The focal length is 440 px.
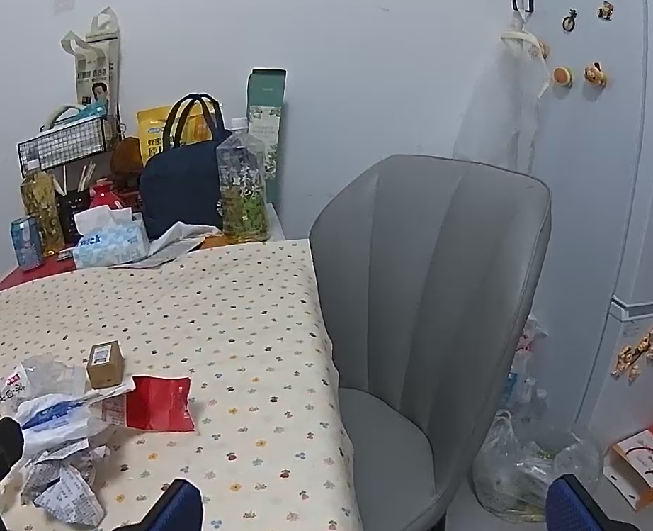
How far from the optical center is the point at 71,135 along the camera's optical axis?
3.005ft

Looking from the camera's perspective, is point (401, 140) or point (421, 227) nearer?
point (421, 227)

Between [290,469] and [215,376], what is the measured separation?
0.473 feet

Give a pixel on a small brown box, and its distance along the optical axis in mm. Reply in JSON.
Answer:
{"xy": [105, 364], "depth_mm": 380}

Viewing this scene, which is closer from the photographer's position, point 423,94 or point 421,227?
point 421,227

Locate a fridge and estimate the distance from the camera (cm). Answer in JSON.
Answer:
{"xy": [649, 188], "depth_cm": 74.8}

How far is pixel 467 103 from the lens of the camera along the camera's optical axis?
1.188 meters

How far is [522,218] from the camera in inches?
21.78

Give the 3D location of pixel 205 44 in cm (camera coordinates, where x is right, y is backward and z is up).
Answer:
(-32.7, -102.7, 60.1)

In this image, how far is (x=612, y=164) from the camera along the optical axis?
84.4 cm

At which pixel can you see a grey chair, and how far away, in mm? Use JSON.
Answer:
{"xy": [429, 330], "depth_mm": 707}

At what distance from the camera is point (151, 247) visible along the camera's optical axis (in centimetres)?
78.8

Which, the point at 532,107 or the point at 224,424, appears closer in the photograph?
the point at 224,424

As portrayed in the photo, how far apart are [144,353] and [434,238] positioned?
495mm

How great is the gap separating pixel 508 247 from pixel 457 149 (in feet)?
2.491

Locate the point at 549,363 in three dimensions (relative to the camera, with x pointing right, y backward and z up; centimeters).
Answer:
(65.4, -113.6, -26.8)

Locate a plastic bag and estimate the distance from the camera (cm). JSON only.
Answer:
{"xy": [521, 465], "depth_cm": 91.0}

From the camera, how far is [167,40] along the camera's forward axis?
1003mm

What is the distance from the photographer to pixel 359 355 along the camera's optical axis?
2.728ft

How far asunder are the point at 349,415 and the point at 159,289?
0.409 m

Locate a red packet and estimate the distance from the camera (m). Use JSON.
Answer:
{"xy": [160, 403], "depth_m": 0.333}

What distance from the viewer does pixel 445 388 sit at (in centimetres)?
64.5
